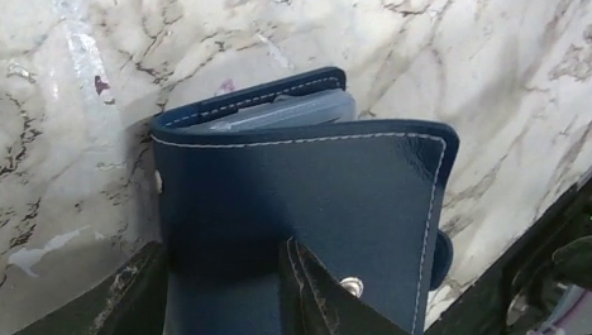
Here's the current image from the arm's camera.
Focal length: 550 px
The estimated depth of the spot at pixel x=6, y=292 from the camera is one hundred twenty-eight millimetres.
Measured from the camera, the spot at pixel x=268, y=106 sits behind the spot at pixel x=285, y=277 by thirty-one millimetres.
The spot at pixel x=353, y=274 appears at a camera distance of one hundred sixty millimetres.
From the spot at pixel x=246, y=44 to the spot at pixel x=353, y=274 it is seventy-three millimetres.
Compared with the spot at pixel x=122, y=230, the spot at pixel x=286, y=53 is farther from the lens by twenty-three millimetres.
